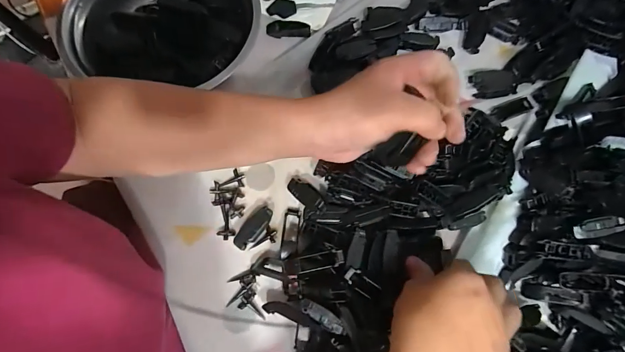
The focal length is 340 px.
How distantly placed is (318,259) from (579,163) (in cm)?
28.8

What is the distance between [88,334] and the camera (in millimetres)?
199

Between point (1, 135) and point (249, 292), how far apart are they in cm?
22.8

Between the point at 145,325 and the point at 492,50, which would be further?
the point at 492,50

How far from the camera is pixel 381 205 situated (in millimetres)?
337

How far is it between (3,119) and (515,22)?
1.698 feet

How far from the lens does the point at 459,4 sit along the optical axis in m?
0.411

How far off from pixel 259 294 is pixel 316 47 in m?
0.281

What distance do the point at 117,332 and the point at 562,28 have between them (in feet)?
1.747

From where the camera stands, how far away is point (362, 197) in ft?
1.103

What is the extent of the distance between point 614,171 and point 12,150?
50.6 cm

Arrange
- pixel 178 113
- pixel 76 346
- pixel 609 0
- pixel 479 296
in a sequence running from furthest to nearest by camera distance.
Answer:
pixel 609 0 → pixel 178 113 → pixel 479 296 → pixel 76 346

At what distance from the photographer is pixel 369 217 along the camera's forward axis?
333 mm

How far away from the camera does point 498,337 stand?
230 millimetres

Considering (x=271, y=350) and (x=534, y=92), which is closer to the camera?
(x=271, y=350)

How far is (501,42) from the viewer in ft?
1.370

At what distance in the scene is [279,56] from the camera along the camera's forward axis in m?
0.406

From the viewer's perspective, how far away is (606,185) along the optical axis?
338 millimetres

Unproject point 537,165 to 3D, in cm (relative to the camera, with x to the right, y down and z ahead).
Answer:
(23.9, -1.1, 35.4)

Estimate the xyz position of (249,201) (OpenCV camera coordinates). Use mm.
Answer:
(-68, 28, 362)

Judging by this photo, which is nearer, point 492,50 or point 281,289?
point 281,289

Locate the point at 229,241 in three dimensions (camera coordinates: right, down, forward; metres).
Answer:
(-0.086, 0.067, 0.348)

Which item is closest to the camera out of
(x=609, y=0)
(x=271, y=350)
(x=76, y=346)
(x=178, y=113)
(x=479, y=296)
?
(x=76, y=346)
